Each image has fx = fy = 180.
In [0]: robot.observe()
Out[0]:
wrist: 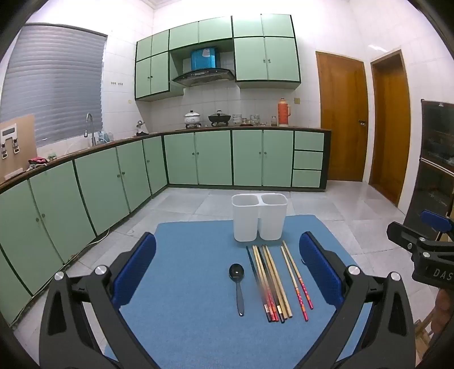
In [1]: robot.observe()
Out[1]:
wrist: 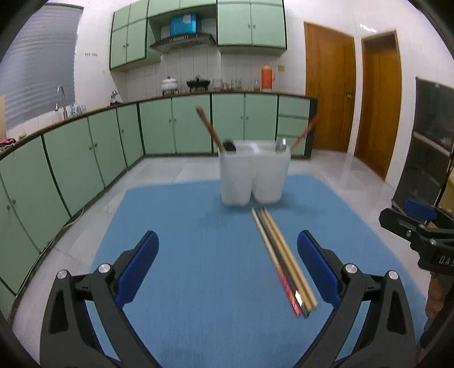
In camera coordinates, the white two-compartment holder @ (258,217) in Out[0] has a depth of 18 inches.
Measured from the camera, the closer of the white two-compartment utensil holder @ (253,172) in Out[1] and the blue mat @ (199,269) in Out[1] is the blue mat.
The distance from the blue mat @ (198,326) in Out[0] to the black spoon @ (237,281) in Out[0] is 5 inches.
